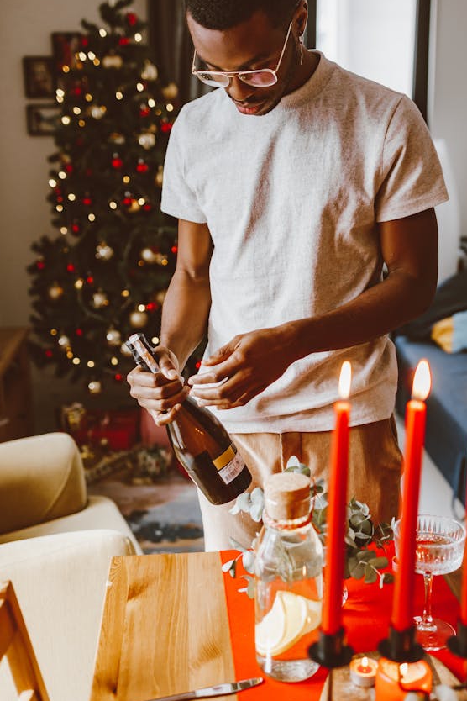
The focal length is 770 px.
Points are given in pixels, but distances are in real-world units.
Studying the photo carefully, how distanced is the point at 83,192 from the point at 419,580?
2.73 m

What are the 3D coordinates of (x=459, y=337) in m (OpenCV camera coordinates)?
(1.02, -0.06, 3.44)

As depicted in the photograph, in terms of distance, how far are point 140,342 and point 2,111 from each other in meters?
3.39

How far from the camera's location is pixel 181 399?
1155mm

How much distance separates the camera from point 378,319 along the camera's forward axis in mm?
1244

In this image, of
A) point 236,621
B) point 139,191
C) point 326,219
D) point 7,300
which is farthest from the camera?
point 7,300

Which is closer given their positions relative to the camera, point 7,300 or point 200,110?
point 200,110

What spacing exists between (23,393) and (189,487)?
0.93 metres

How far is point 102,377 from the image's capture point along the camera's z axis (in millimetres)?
4100

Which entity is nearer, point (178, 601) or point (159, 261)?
point (178, 601)

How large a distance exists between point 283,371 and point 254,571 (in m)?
0.33

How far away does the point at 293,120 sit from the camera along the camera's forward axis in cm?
128

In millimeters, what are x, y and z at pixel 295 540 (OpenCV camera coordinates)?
(70, 214, 877)

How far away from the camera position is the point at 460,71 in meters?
4.22

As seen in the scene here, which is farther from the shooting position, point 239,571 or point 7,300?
point 7,300

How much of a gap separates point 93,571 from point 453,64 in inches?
143

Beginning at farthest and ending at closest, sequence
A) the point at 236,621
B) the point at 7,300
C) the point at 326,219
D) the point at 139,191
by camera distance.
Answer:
the point at 7,300, the point at 139,191, the point at 326,219, the point at 236,621

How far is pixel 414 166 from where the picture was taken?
1238 mm

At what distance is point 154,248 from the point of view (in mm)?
3457

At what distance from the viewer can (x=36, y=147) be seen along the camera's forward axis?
418 centimetres

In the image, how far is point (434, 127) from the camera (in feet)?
14.1

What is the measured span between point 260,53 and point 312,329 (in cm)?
42

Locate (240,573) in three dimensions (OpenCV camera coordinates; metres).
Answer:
(0.01, 0.32, 1.10)
